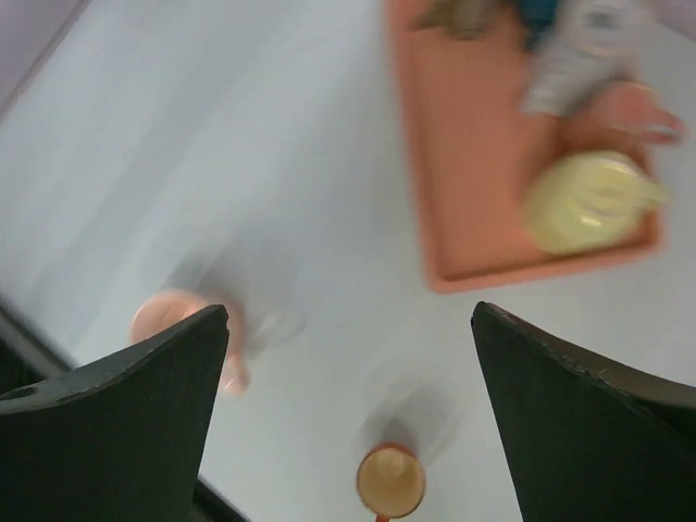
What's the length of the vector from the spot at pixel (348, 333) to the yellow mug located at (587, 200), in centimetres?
Around 26.3 centimetres.

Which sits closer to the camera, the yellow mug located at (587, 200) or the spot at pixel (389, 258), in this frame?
The yellow mug located at (587, 200).

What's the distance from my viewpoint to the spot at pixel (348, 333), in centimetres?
Around 46.4 centimetres.

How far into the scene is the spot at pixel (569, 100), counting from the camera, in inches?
Around 16.4 inches.

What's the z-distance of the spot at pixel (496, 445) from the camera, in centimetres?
Around 43.4 centimetres.

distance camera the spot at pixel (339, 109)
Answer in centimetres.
Around 48.6 centimetres.

